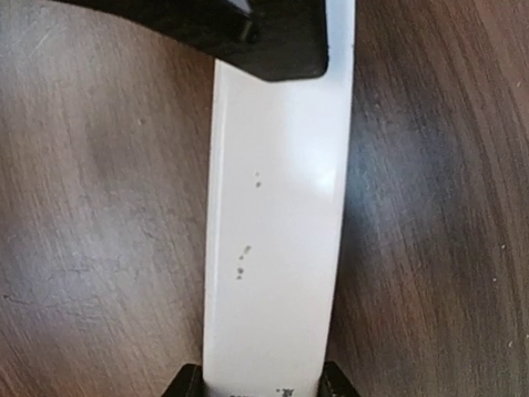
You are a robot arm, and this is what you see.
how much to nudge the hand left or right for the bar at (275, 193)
Right 0.3 centimetres.
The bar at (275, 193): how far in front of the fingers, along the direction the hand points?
0.6 centimetres.
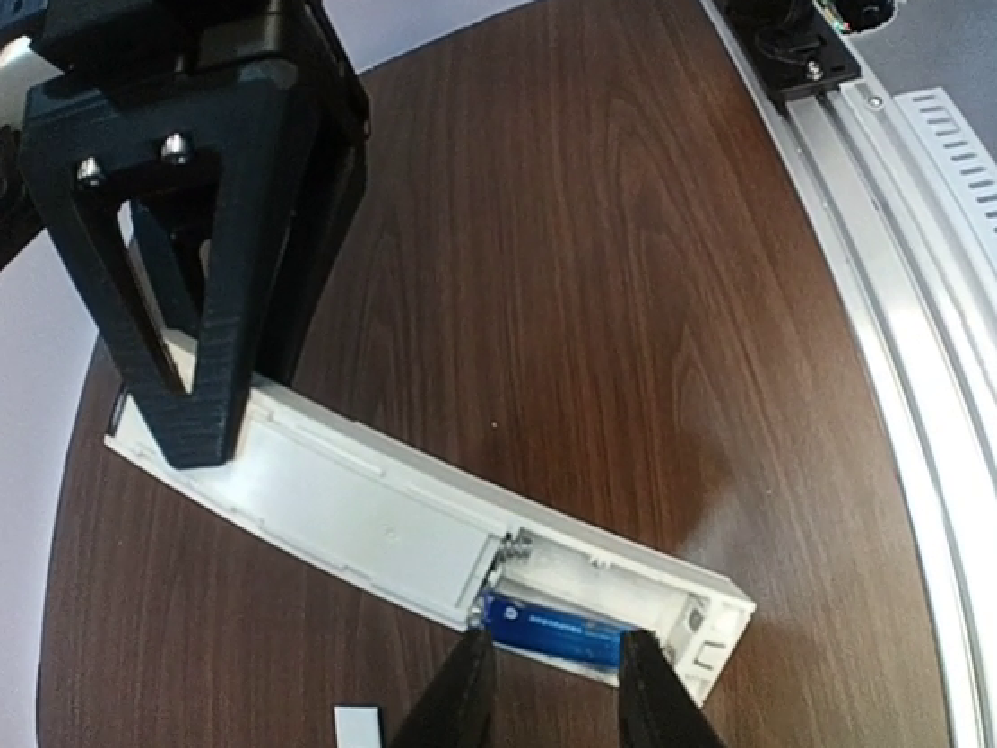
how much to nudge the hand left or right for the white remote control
Left 4.8 centimetres.
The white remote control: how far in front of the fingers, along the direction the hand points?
2.8 centimetres.
